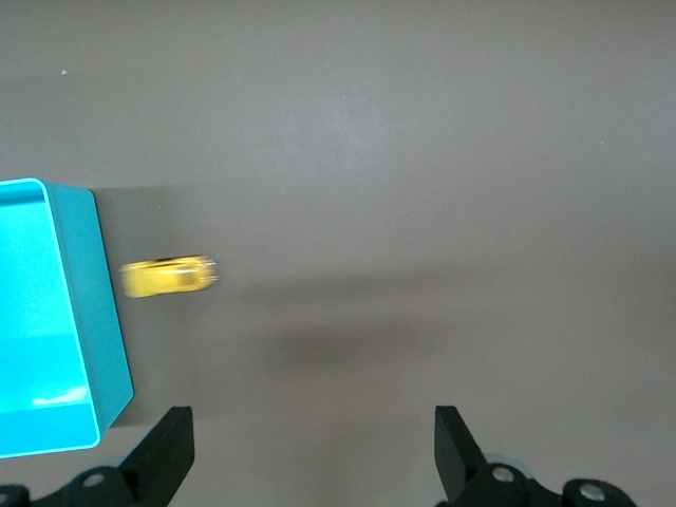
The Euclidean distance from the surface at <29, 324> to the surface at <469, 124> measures 65.6 cm.
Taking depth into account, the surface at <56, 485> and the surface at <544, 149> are 84.8 cm apart.
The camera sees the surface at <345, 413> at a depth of 59.1 cm.
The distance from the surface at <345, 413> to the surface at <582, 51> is 57.5 cm.
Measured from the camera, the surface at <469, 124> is 52.6 cm away.
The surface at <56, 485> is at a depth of 61.1 cm.
